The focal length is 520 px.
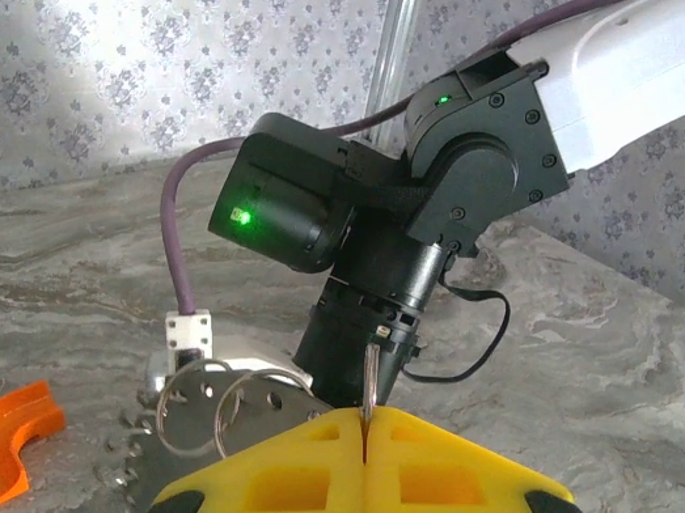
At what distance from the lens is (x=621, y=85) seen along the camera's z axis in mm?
221

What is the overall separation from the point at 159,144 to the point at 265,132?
528 mm

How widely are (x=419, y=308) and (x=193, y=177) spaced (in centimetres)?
50.1

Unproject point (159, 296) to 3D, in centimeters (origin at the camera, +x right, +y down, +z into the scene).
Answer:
(-16.8, 3.7, 47.5)

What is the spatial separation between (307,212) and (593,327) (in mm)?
442

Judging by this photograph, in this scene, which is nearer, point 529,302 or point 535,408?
point 535,408

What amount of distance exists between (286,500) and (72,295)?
1.463ft

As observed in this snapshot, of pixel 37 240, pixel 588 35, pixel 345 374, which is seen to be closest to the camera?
pixel 588 35

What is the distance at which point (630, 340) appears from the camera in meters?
0.554

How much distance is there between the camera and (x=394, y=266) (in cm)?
25.8

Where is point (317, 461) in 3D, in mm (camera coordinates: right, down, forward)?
(-3, 28, 72)

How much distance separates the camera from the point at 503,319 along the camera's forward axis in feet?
1.783

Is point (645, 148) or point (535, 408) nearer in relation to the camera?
point (535, 408)

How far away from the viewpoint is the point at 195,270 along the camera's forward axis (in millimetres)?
518

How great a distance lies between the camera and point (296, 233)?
254mm

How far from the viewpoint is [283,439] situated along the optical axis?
79 millimetres

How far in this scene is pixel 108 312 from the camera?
0.446 m

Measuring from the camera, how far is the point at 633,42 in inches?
8.43

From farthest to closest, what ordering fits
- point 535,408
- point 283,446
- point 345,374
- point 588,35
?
point 535,408 > point 345,374 > point 588,35 > point 283,446

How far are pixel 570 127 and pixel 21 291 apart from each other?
0.448 meters

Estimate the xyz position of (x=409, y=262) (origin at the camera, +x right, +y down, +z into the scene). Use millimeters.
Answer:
(34, 3, 257)

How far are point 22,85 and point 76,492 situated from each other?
46.1 centimetres

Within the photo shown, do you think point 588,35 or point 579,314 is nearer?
point 588,35
